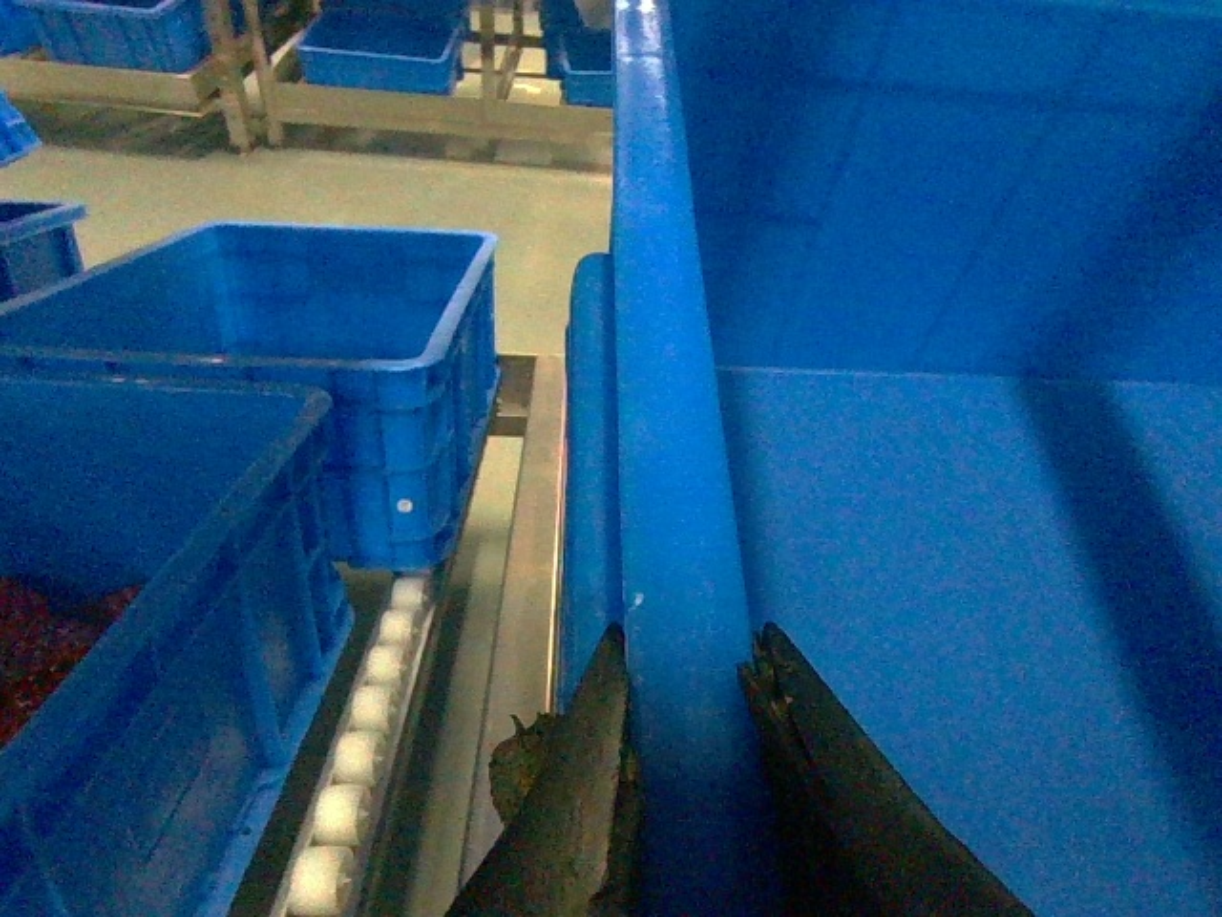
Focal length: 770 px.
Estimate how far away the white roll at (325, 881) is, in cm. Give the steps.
Actual span ~ 2.8 cm
Opposite edges: (291, 881), (352, 881)
Apparent span = 352 - 291 = 61 px
Depth = focal length * actual span / apparent span = 770 * 2.8 / 61 = 35.3 cm
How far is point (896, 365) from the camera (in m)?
0.334
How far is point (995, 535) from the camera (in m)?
0.297
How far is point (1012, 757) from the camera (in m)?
0.246
